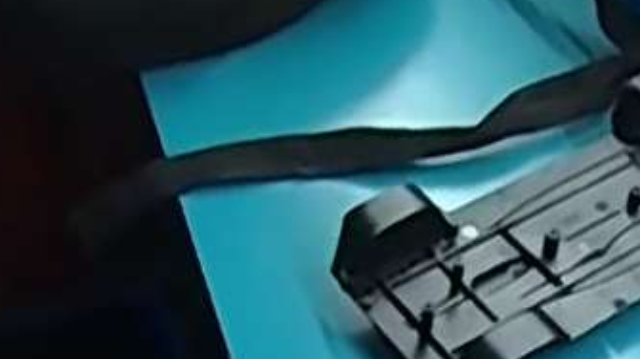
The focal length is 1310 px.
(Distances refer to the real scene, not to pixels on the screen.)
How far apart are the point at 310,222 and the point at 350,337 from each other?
5.7cm

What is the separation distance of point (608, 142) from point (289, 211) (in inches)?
4.90

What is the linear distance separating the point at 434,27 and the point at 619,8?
0.336 feet

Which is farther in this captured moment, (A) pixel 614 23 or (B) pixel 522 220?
(A) pixel 614 23

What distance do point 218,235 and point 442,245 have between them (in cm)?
8.2

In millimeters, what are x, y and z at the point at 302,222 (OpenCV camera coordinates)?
(-6, 16, 479)

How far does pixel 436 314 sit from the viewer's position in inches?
16.98

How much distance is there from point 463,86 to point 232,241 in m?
0.210

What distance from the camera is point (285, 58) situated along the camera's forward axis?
1.926ft

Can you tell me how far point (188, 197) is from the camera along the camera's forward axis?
493 millimetres

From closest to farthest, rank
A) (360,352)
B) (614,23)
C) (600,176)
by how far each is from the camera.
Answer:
1. (360,352)
2. (600,176)
3. (614,23)

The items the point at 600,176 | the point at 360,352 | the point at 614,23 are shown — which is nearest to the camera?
the point at 360,352

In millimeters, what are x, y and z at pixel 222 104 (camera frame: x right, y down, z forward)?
(-43, -33, 580)

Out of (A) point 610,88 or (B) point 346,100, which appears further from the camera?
(B) point 346,100

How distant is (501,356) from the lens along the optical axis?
399 millimetres

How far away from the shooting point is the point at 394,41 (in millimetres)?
624

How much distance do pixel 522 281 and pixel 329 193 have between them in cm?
8.5

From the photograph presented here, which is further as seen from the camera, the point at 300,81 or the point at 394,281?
the point at 300,81

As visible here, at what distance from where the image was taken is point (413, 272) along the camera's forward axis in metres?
0.446

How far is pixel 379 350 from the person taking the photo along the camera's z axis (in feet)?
1.425

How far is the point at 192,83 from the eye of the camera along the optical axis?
56.5cm

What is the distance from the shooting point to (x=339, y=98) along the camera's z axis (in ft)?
2.008

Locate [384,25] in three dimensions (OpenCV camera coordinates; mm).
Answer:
(31, -73, 623)
